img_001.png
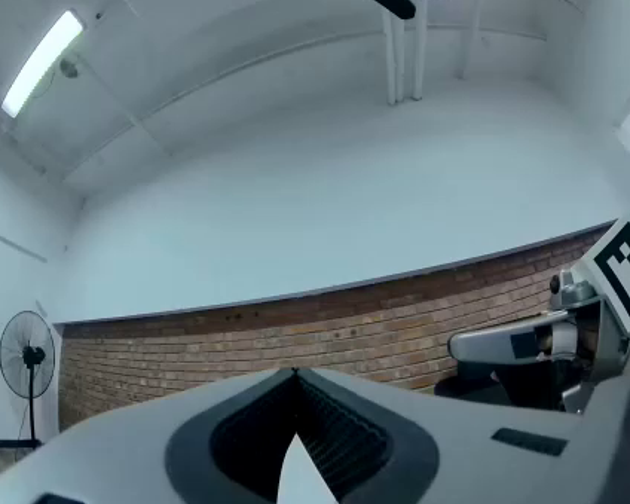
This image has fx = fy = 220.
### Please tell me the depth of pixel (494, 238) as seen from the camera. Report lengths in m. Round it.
1.1 metres

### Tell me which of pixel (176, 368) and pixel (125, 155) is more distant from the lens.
pixel (125, 155)

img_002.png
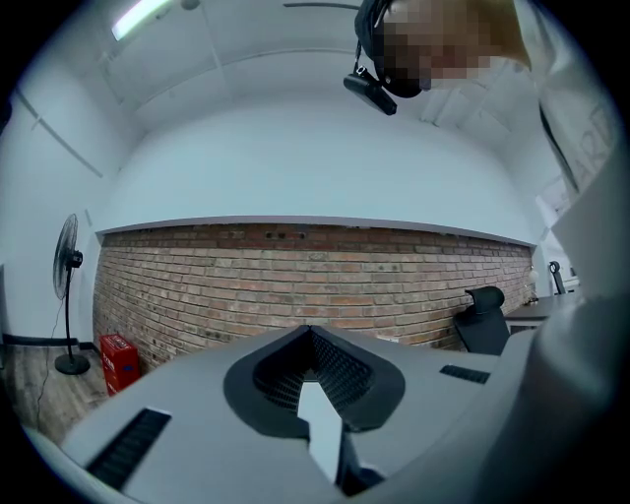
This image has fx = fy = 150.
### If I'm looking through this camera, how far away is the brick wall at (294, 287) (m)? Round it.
0.8 metres

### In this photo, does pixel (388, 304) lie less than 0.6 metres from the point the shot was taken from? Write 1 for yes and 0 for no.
0

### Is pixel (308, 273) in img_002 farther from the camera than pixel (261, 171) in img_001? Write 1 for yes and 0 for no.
0

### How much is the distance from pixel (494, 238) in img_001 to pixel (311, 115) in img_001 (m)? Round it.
1.7 metres

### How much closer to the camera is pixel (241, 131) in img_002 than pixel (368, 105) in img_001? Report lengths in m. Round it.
0.8 metres

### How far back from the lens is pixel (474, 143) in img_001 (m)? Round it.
1.4 metres

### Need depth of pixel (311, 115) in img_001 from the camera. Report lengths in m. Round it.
1.8 metres

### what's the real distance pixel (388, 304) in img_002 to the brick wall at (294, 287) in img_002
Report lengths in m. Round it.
0.5 metres

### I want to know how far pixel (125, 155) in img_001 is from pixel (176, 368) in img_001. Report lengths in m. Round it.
2.4 metres

